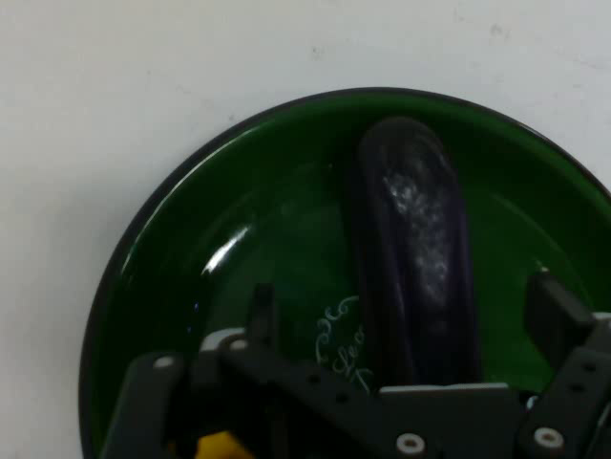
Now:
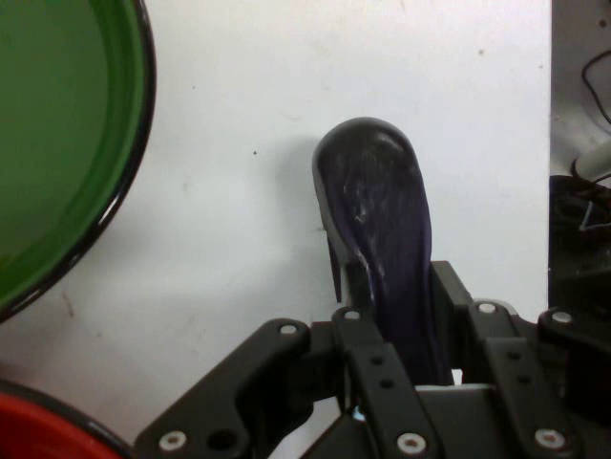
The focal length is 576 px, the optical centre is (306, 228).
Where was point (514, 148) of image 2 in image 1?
out of view
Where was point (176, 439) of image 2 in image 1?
on the gripper
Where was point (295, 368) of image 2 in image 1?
moved
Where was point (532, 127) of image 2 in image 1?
out of view
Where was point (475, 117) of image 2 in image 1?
out of view
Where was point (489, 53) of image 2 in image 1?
out of view
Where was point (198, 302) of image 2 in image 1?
out of view
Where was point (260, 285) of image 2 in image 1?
out of view
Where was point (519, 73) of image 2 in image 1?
out of view
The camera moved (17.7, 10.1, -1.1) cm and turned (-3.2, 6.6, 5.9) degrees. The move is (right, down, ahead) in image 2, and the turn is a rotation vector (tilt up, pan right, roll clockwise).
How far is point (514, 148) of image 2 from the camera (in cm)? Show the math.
In image 1: out of view, so can't triangulate
Depth by eye ~ 26.1 cm
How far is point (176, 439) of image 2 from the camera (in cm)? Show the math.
In image 1: it moves with the camera, so can't triangulate
Depth by eye ~ 10.6 cm
